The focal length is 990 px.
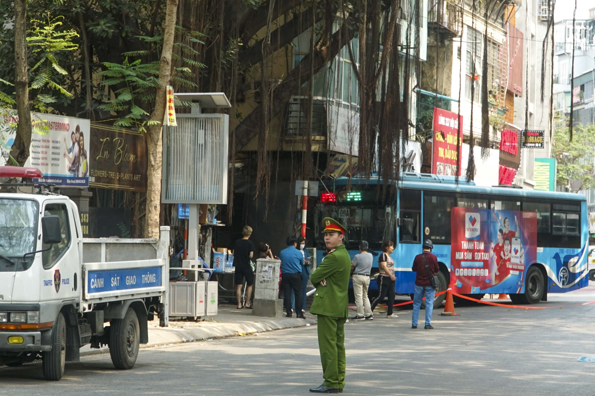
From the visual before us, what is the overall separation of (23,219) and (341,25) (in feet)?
40.8

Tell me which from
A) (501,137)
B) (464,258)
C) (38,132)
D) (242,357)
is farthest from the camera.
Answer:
(501,137)

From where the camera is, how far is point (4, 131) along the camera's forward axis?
1765 centimetres

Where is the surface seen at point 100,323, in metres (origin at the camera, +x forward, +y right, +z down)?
(12.04, -2.41, 1.54)

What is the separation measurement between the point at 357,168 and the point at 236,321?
5.65 m

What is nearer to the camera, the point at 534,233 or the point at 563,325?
the point at 563,325

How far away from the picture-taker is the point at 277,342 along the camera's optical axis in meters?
17.0

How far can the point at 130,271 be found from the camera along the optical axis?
41.8 feet

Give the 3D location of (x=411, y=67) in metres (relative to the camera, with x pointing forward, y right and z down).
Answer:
(34.62, 3.96, -4.53)

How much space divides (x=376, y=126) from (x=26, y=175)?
12.4 m

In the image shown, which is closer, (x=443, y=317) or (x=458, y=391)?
(x=458, y=391)

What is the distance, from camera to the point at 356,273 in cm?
2208

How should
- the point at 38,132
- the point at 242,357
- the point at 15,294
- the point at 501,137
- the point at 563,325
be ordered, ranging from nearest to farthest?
1. the point at 15,294
2. the point at 242,357
3. the point at 38,132
4. the point at 563,325
5. the point at 501,137

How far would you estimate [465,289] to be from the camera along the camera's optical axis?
91.3 ft

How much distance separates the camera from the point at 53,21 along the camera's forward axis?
2110 cm

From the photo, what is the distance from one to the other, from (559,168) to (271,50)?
177ft

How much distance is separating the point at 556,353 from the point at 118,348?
23.2ft

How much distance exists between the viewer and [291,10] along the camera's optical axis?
25.1 m

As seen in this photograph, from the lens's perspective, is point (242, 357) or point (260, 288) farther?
point (260, 288)

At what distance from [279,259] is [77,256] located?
11659 millimetres

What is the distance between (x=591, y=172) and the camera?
7750 centimetres

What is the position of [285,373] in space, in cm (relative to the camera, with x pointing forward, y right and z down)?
(1239, -15, 219)

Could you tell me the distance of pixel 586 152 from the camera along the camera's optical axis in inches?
2993
